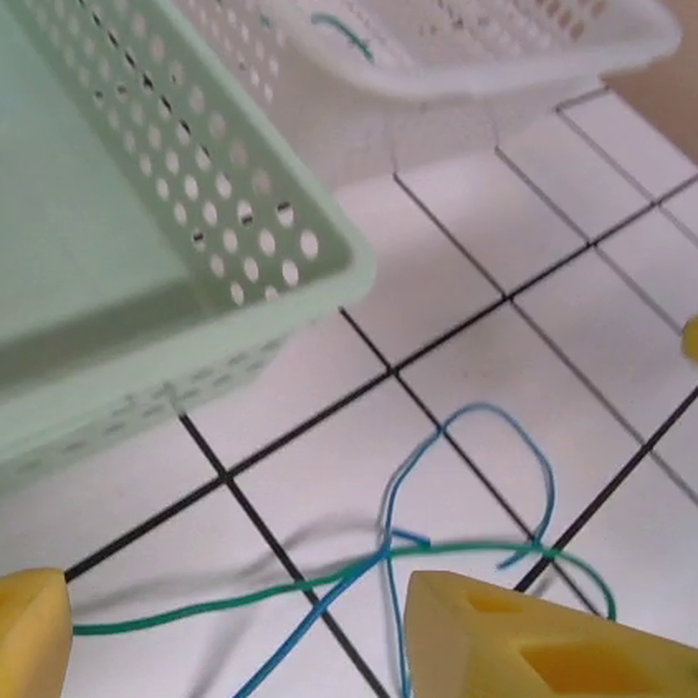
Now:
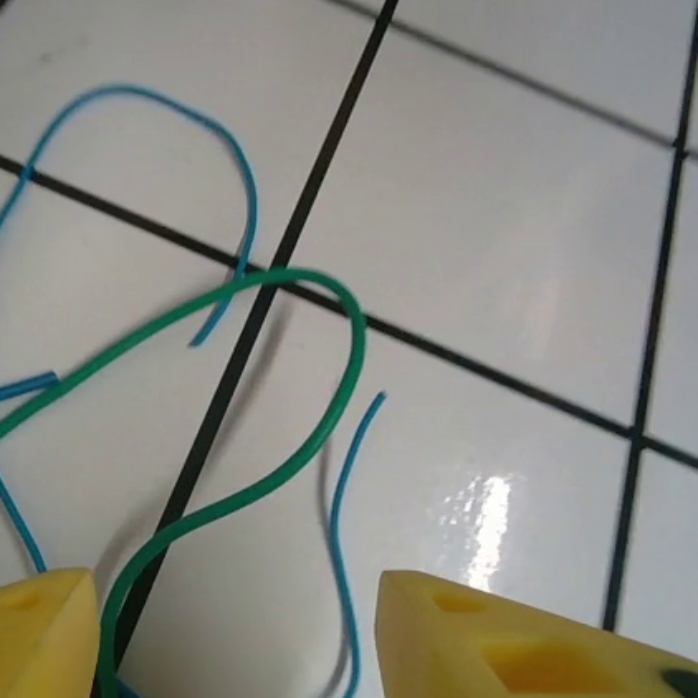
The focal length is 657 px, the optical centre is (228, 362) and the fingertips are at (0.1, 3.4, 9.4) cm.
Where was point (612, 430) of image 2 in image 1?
out of view
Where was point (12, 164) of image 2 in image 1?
[435, 421]
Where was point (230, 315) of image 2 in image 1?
[522, 563]
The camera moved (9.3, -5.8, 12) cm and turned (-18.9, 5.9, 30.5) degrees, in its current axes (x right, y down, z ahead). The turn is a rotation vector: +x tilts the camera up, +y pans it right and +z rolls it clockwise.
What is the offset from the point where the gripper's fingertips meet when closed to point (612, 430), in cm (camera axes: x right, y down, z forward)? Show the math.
Match in image 1: out of view, so can't triangulate
Estimated depth ≈ 16.3 cm
Right of the camera ≈ 9.7 cm
Down from the camera ≈ 1.7 cm
Offset = (right, down, depth) - fingertips = (9.7, 1.7, 16.3) - (0.1, 3.4, 9.4) = (9.6, -1.7, 6.9) cm
Between the fingers? no
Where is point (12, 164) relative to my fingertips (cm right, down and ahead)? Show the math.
Match in image 1: (435, 421)
Lens distortion: small
Corrected for the turn = (435, 421) rotated by (18.9, -5.9, -30.5) degrees = (317, 112)
Disparity in x = 317 - 12 = 305 px
Pixels from centre = 317 - 228 = 89 px
Depth = (focal length · move right - pixels from centre · move ahead) / disparity = (657 · 9.3 - 89 · 12) / 305 = (6110.1 - 1068) / 305 = 5042.1 / 305 = 16.5 cm
Right of the camera = (x - centre x) · depth / focal length = (12 - 228) · 16.5 / 657 = -5.4 cm
Down from the camera = (y - centre y) · depth / focal length = (164 - 362) · 16.5 / 657 = -5.0 cm
Offset = (right, down, depth) - fingertips = (-5.4, -5.0, 16.5) - (0.1, 3.4, 9.4) = (-5.5, -8.4, 7.1) cm
Between the fingers? no
